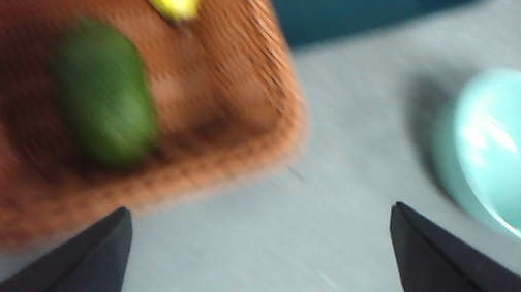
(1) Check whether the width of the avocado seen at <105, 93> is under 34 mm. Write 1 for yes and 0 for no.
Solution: 0
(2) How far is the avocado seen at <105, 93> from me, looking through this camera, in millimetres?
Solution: 253
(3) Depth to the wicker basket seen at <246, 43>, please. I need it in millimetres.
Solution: 305
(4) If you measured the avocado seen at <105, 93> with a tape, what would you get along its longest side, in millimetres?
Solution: 89
